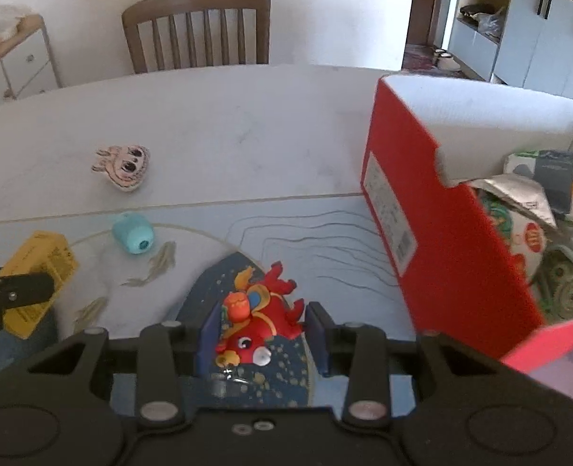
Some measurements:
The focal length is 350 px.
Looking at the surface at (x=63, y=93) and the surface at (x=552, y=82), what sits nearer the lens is the surface at (x=63, y=93).
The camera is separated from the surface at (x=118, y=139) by 14 in.
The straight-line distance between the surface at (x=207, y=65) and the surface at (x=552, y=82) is 76 in.
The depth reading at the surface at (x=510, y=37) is 69 in.
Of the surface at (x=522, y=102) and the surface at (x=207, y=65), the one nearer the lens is the surface at (x=522, y=102).
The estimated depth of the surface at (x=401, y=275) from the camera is 10 in.
